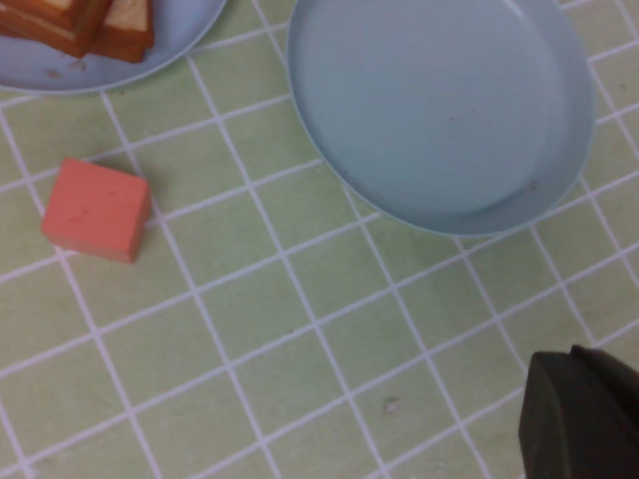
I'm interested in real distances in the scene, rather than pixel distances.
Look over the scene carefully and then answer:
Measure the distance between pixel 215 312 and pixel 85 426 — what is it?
0.249 feet

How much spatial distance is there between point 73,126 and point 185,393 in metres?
0.14

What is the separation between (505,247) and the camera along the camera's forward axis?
34.2 cm

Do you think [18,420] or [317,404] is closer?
[18,420]

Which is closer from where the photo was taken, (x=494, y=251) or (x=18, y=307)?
(x=18, y=307)

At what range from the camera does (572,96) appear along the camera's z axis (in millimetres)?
360

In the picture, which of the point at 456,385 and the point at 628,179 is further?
the point at 628,179

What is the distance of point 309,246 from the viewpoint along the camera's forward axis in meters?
0.32

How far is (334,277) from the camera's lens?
1.030 ft

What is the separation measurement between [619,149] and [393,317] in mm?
190

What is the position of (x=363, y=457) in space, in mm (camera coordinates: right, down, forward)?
(22, 108, 296)

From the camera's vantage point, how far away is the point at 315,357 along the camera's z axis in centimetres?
30.2

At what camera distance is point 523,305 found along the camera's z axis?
335 mm

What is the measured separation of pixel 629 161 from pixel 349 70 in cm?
18.8

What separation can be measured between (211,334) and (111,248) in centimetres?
6.5

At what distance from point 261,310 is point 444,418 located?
11.0cm

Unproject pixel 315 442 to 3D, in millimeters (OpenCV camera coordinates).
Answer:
(-2, 99, 292)

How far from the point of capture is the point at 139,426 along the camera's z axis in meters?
0.28

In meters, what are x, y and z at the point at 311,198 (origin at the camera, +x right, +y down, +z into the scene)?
(-0.004, -0.022, 0.321)

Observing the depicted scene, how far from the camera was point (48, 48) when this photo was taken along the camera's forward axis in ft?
1.00

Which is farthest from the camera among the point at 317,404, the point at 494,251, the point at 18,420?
the point at 494,251

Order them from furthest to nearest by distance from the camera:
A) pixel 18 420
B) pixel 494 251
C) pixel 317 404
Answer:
pixel 494 251 > pixel 317 404 > pixel 18 420

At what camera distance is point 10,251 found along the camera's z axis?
0.28 m
